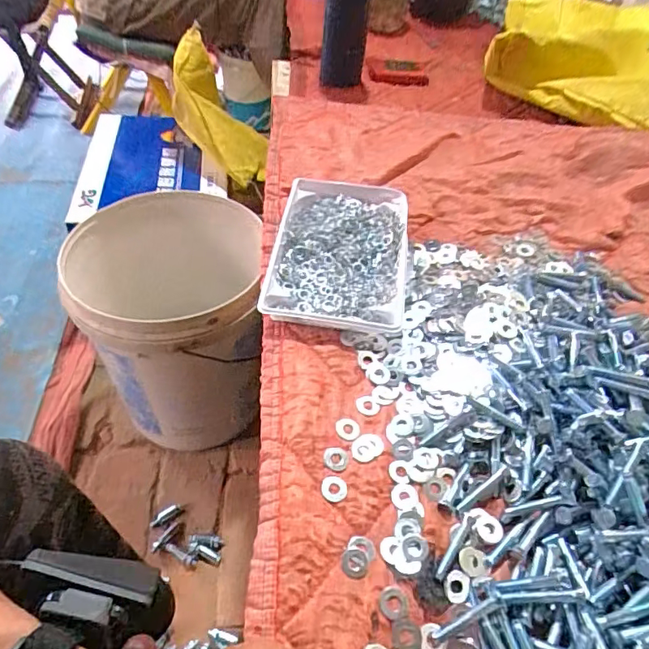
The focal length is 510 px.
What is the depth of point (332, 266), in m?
0.583
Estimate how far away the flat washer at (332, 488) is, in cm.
43.5
